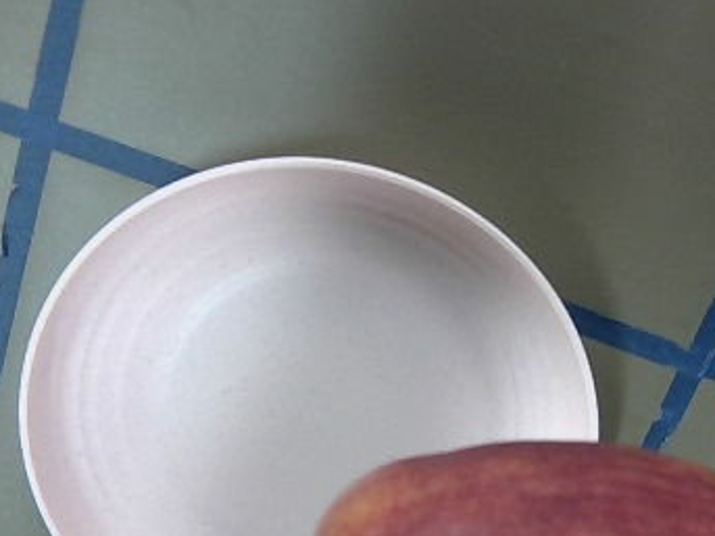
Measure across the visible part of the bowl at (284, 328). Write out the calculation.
Real size ≈ 18.7 cm
Opposite edges: (45, 522), (502, 234)
Size in pixels = √((502 - 45)² + (522 - 234)²) = 540 px
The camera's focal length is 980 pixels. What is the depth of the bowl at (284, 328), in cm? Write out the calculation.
Depth = focal length · real size / size in pixels = 980 · 18.7 / 540 = 33.9 cm
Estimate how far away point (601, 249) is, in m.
0.339
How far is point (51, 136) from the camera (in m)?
0.321
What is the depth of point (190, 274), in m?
0.330
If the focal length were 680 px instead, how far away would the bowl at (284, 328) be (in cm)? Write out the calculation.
Depth = focal length · real size / size in pixels = 680 · 18.7 / 540 = 23.5 cm
